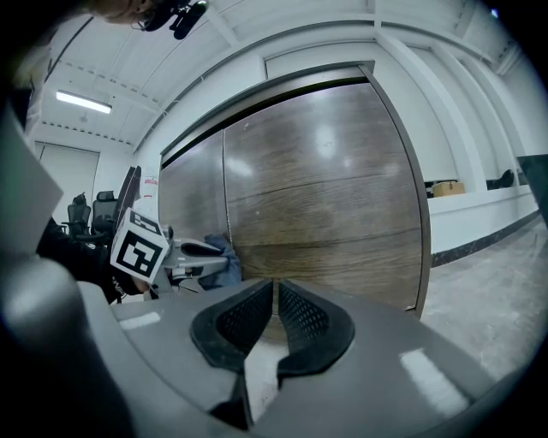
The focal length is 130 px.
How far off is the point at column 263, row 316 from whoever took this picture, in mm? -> 89 millimetres
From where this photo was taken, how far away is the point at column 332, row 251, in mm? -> 197 millimetres
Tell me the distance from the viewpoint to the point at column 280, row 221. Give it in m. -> 0.230 metres
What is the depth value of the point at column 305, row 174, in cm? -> 21.4 centimetres
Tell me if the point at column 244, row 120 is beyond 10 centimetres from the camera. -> Yep
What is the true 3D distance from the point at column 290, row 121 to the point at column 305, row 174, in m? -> 0.118 metres
